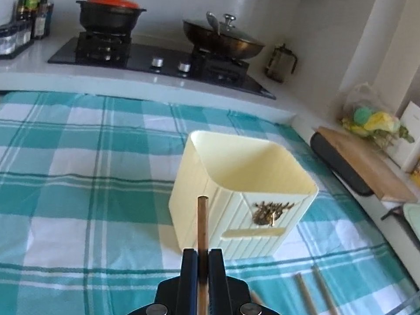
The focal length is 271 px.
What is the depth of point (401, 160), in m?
0.82
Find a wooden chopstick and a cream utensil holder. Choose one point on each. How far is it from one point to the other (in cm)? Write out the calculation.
Wooden chopstick: pixel (202, 231), depth ≈ 14.3 cm
Cream utensil holder: pixel (242, 201), depth ≈ 28.6 cm
Difference in the image plane ≈ 4.4 cm
Depth difference = 28.6 - 14.3 = 14.3 cm
Straight-line distance = √(difference in the image plane² + depth difference²) = √(4.4² + 14.3²) = 15.0 cm
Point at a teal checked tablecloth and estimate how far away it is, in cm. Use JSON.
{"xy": [49, 214], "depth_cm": 32.7}
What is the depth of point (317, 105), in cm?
102.1
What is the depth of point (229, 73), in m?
0.92
